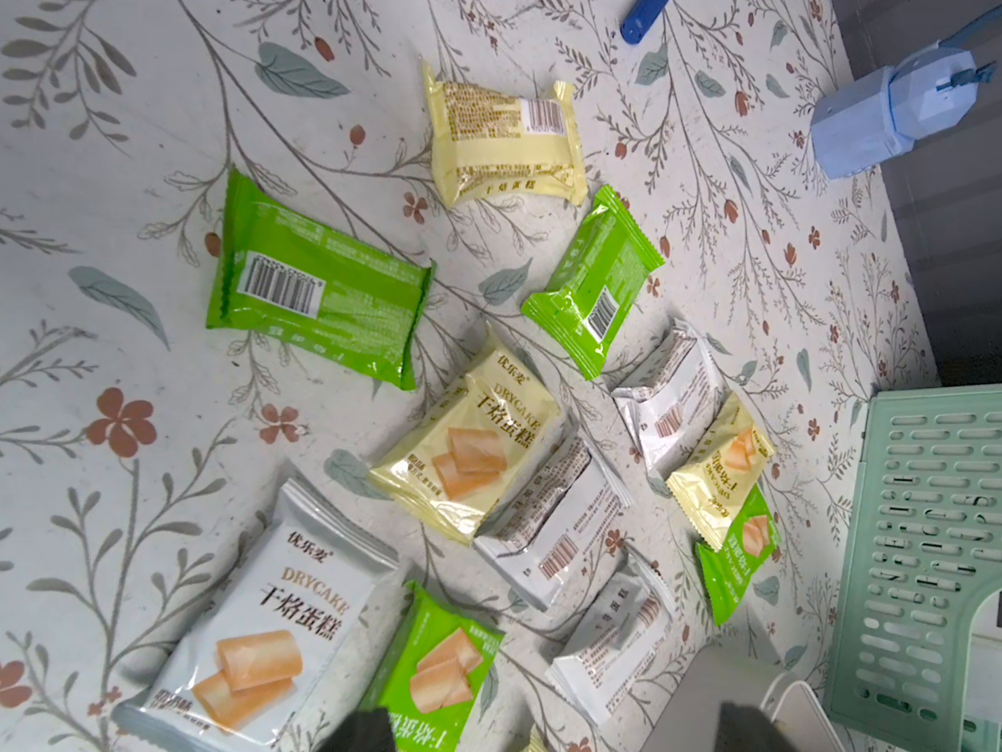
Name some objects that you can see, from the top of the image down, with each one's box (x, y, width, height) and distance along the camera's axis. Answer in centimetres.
- light blue plastic device: [811, 46, 169, 132], 39.4 cm
- yellow snack packet: [422, 64, 167, 144], 23.5 cm
- green snack packet: [206, 170, 228, 220], 19.2 cm
- green snack packet: [522, 185, 143, 194], 28.3 cm
- white snack packet: [612, 318, 114, 164], 29.3 cm
- yellow snack packet: [369, 330, 192, 214], 22.4 cm
- yellow snack packet: [666, 390, 109, 160], 33.7 cm
- white snack packet: [474, 427, 158, 183], 26.0 cm
- green snack packet: [697, 486, 79, 139], 33.3 cm
- white snack packet: [548, 548, 129, 177], 27.5 cm

